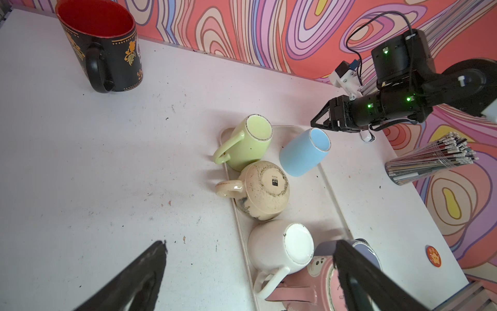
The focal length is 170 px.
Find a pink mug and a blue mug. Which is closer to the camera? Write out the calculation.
Pink mug: at (309, 289), depth ≈ 23.4 cm
Blue mug: at (308, 149), depth ≈ 36.8 cm
Depths: 23.4 < 36.8
Closer: pink mug
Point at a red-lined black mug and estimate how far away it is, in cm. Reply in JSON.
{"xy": [99, 26], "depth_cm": 33.8}
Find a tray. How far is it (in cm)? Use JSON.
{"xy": [313, 209], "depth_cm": 41.4}
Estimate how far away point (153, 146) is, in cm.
34.1
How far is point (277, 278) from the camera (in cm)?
24.9
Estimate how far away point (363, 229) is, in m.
0.45
